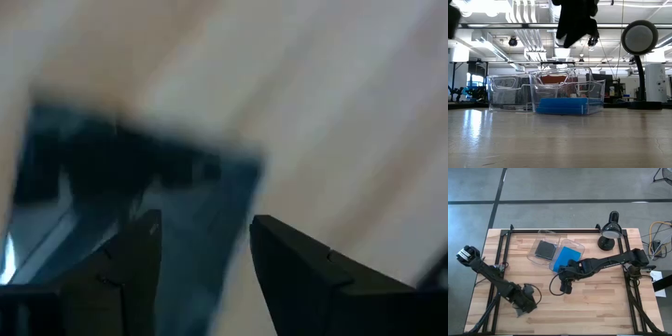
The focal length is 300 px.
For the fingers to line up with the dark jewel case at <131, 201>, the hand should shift 4 cm left.
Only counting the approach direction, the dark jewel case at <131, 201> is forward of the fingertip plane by 5 cm.
